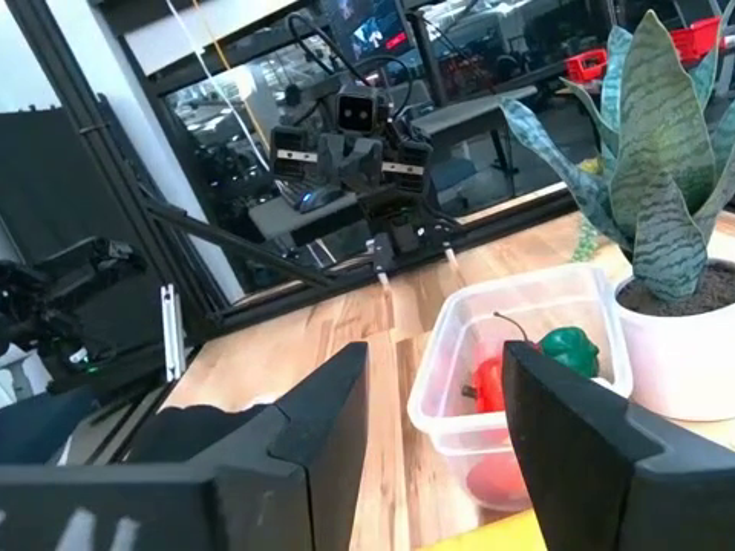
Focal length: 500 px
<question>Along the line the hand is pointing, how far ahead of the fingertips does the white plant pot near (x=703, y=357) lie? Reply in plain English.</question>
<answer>The gripper's remaining advance to be level with the white plant pot near (x=703, y=357) is 162 mm.</answer>
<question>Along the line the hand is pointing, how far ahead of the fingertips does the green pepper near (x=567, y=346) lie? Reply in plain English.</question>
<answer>The gripper's remaining advance to be level with the green pepper near (x=567, y=346) is 225 mm.</answer>
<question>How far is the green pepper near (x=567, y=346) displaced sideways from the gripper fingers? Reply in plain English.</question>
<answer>Lining my fingers up with the green pepper near (x=567, y=346) takes a sideways move of 113 mm to the right.</answer>
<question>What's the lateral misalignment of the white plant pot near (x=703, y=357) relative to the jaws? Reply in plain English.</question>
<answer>Lining my fingers up with the white plant pot near (x=703, y=357) takes a sideways move of 172 mm to the right.</answer>
